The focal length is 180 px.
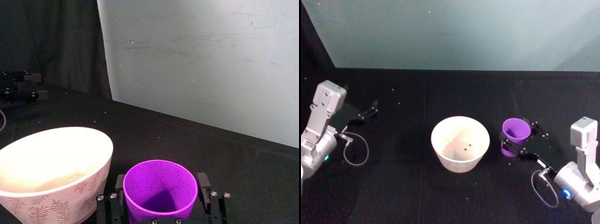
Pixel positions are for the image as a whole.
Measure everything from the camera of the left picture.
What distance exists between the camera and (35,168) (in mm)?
248

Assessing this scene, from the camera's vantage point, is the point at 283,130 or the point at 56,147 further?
the point at 283,130

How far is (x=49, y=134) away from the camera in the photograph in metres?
0.263

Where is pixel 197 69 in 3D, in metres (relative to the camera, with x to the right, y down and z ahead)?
(0.193, -0.169, 0.728)

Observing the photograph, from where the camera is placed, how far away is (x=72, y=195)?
17.0cm

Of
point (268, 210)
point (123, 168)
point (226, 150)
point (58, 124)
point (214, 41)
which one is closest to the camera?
point (268, 210)

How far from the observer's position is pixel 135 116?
1.635ft

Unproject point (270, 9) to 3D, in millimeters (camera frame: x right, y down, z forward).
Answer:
(362, -309, 546)

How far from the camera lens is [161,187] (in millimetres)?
166

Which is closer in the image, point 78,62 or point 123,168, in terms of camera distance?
point 123,168

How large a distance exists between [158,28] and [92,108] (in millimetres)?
455

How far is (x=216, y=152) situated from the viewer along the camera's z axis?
1.154ft

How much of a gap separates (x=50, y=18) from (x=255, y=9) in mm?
795

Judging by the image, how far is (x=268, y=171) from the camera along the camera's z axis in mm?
301

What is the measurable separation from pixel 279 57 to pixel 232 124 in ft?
0.904

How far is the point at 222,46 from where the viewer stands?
0.650m

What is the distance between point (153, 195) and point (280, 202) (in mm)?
200
